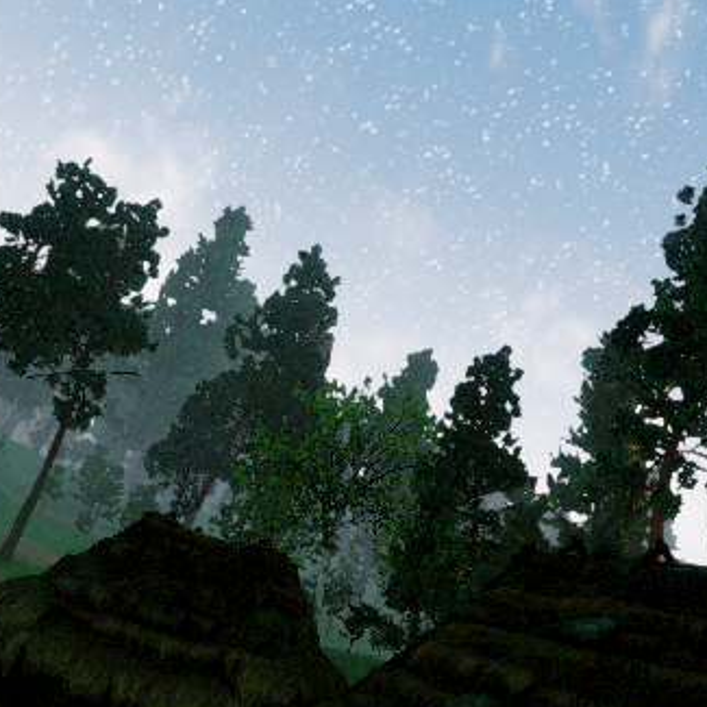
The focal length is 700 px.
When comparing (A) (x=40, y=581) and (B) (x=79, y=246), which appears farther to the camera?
(B) (x=79, y=246)

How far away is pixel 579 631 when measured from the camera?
33.6 feet

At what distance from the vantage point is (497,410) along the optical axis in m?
50.8

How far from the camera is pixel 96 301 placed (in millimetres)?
64924

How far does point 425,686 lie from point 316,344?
6934cm

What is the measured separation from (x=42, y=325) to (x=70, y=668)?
54.3m

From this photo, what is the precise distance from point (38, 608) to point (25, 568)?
57.3 m

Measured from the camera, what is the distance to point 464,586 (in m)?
43.8

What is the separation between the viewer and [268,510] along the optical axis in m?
64.5

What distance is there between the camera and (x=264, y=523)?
61.8 m

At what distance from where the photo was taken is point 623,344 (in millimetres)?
37168

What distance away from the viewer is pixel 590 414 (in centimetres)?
7427

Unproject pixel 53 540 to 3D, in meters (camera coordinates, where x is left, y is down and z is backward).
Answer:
(33.66, 21.08, -80.25)

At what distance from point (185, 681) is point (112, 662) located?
4.52 feet

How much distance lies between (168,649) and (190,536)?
2857 millimetres

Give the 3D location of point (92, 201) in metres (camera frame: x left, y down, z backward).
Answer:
(25.14, -14.71, -68.40)

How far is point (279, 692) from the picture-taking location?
12.2m

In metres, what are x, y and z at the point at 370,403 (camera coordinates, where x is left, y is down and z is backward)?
(-1.62, 4.48, -62.11)

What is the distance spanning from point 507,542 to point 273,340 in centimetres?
3479
